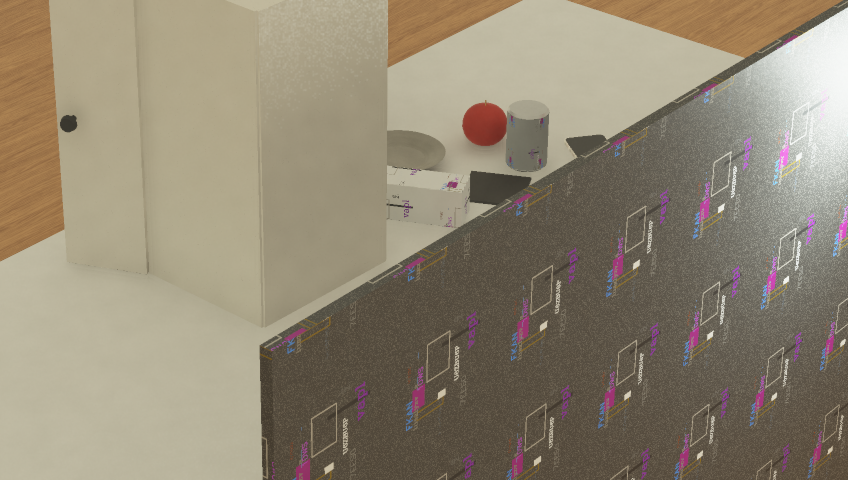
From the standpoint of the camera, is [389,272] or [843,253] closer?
[389,272]

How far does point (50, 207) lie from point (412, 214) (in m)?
1.551

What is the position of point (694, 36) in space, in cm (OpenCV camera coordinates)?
(70.9, -53.4, 617.4)

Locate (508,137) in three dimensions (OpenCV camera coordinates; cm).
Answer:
(14.9, -18.1, 415.2)

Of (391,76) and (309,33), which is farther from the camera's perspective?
(391,76)

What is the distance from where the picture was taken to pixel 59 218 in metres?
5.260

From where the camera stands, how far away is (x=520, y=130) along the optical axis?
4124 mm

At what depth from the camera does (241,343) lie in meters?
3.650

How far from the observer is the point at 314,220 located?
3697 millimetres

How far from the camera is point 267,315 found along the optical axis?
3686 mm

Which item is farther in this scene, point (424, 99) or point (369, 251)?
point (424, 99)

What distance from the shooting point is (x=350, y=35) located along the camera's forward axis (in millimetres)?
3612

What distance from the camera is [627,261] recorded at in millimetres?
3395

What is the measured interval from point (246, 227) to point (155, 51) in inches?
11.96

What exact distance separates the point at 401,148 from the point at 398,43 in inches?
75.22

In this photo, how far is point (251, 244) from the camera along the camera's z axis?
363.2 cm

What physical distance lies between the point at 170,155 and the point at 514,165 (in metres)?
0.733
